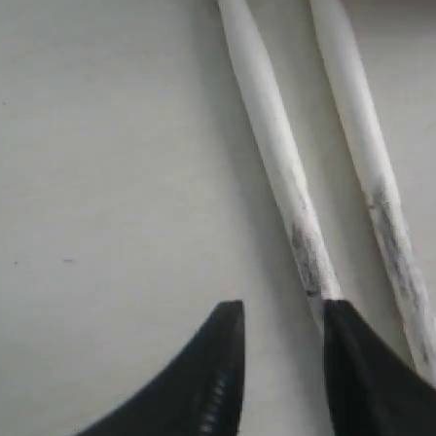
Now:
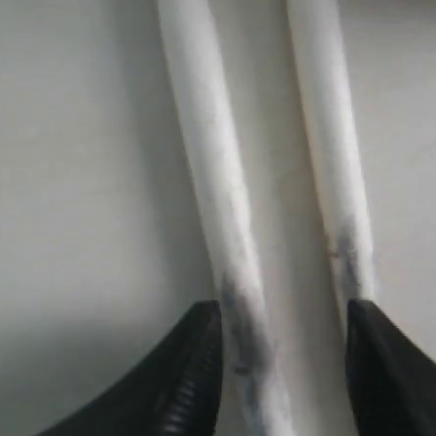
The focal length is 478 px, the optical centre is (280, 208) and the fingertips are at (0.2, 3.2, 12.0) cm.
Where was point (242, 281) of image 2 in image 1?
[307, 227]
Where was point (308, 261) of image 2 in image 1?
[352, 212]
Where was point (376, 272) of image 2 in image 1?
[404, 217]
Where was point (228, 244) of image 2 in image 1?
[293, 202]
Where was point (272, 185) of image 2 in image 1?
[319, 158]
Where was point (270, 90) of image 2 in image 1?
[310, 92]
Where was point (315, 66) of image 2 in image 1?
[341, 72]
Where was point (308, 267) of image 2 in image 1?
[352, 216]
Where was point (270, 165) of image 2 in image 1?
[316, 145]
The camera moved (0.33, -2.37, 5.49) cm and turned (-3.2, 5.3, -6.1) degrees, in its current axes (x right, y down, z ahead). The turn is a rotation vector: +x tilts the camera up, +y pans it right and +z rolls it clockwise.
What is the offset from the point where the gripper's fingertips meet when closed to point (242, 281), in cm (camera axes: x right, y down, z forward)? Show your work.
Match in image 1: (307, 227)
Lens distortion: small
With the camera's turn undone = (307, 227) rotated by (3.2, -5.3, 6.1) degrees = (262, 201)
Disparity in y = 201 - 281 = -80 px
Pixels from centre = 201 - 208 = -7 px
Depth = (focal length · move down - pixels from centre · move ahead) / disparity = (478 · (-2.37) - (-7) · 5.49) / (-80) = (-1132.86 - (-38.43)) / (-80) = -1094.43 / (-80) = 13.7 cm
Right of the camera = (x - centre x) · depth / focal length = (242 - 280) · 13.7 / 478 = -1.1 cm
Down from the camera = (y - centre y) · depth / focal length = (281 - 208) · 13.7 / 478 = 2.1 cm
Offset = (right, down, depth) - fingertips = (-1.1, 2.1, 13.7) - (0.2, 3.2, 12.0) = (-1.3, -1.1, 1.7) cm
Between the fingers? no
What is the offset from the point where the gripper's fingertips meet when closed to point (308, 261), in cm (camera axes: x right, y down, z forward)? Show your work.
Match in image 1: (352, 212)
Lens distortion: small
With the camera's turn undone = (352, 212) rotated by (3.2, -5.3, 6.1) degrees = (308, 191)
Disparity in y = 191 - 261 = -70 px
Pixels from centre = 191 - 208 = -17 px
Depth = (focal length · move down - pixels from centre · move ahead) / disparity = (478 · (-2.37) - (-17) · 5.49) / (-70) = (-1132.86 - (-93.33)) / (-70) = -1039.53 / (-70) = 14.9 cm
Right of the camera = (x - centre x) · depth / focal length = (308 - 280) · 14.9 / 478 = 0.9 cm
Down from the camera = (y - centre y) · depth / focal length = (261 - 208) · 14.9 / 478 = 1.7 cm
Offset = (right, down, depth) - fingertips = (0.9, 1.7, 14.9) - (0.2, 3.2, 12.0) = (0.7, -1.5, 2.9) cm
Between the fingers? no
